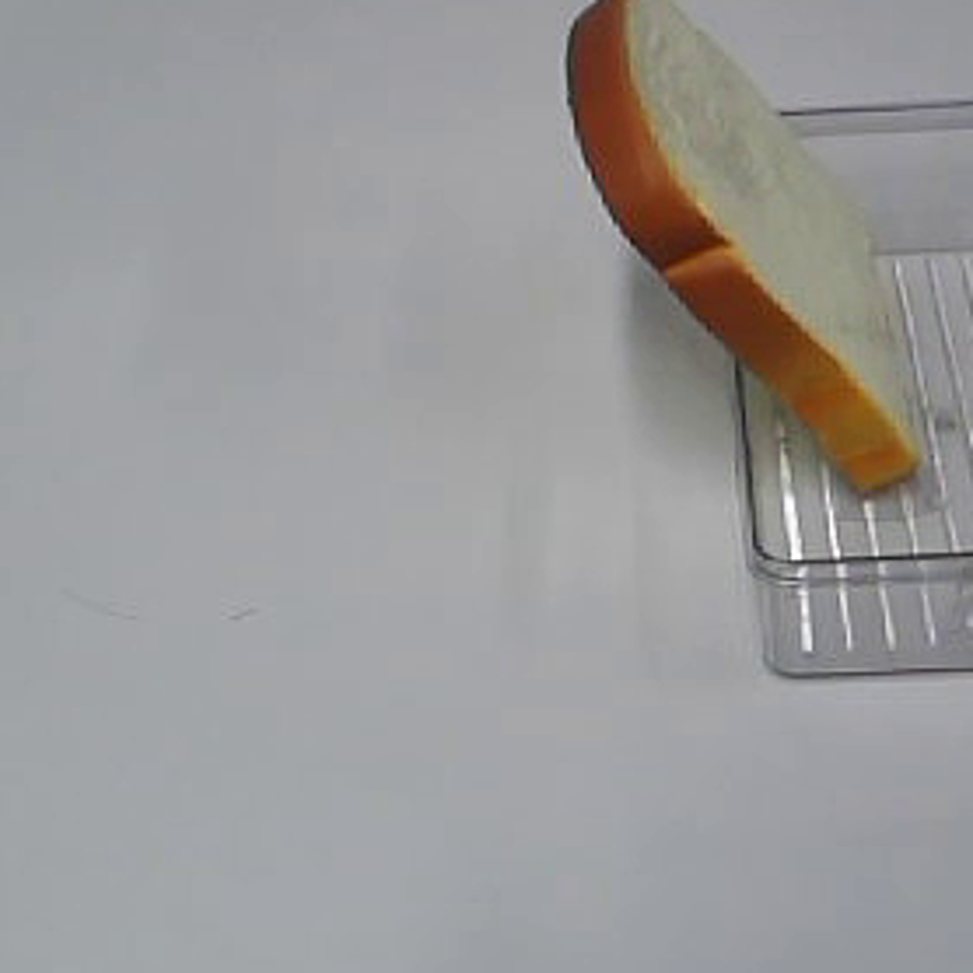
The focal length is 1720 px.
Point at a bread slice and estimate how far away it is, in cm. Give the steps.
Location: (701, 173)
Opposite edges: (574, 26), (912, 417)
Apparent size = √((912 − 574)² + (417 − 26)²) = 517 px
Real size ≈ 14.3 cm
Depth = focal length × real size ÷ apparent size = 1720 × 14.3 ÷ 517 = 47.6 cm
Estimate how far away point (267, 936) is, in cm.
40.9
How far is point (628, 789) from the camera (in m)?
0.43
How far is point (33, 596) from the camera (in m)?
0.48
